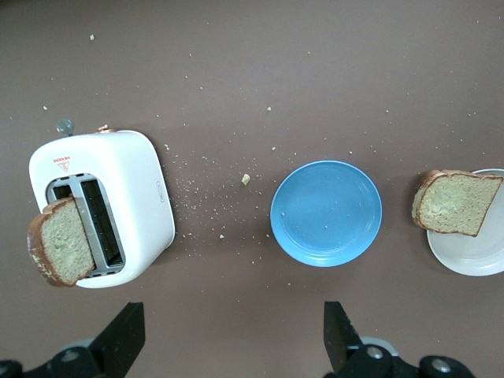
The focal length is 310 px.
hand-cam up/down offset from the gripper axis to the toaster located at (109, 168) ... 7.2 cm up
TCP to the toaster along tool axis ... 25.1 cm
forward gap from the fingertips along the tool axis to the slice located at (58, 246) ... 21.5 cm
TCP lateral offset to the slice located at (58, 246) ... 23.7 cm left
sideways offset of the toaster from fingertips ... 18.6 cm left
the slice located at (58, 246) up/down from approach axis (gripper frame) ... 2.4 cm down
